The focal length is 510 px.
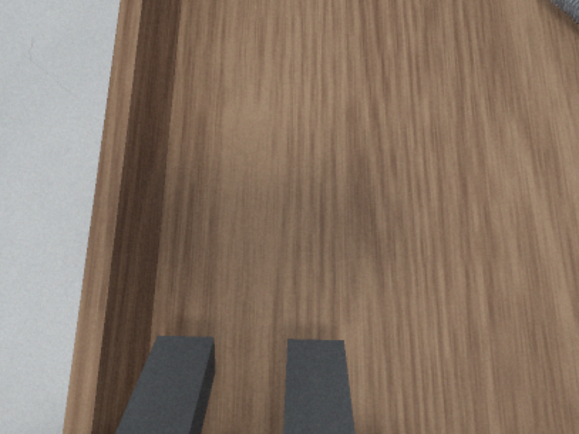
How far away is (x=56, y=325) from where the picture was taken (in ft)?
0.504

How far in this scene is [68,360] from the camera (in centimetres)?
15.0

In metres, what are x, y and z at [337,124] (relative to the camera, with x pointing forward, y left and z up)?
(0.156, -0.015, 0.028)

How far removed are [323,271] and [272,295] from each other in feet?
0.052

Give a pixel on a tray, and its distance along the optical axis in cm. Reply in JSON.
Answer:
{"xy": [430, 211], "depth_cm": 14.4}

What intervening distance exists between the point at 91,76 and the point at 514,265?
0.150m

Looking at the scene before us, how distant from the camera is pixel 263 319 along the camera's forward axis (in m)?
0.142

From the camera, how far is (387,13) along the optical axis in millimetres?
165

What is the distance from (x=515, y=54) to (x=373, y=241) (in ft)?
0.240

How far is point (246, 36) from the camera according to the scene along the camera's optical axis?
170 mm

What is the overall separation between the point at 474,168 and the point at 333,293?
0.054 metres

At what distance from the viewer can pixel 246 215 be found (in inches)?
5.97

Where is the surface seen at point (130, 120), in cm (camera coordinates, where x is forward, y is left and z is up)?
(13.6, 4.2, 2.6)

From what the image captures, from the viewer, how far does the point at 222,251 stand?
0.150m

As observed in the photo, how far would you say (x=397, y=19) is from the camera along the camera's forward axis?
0.537 feet
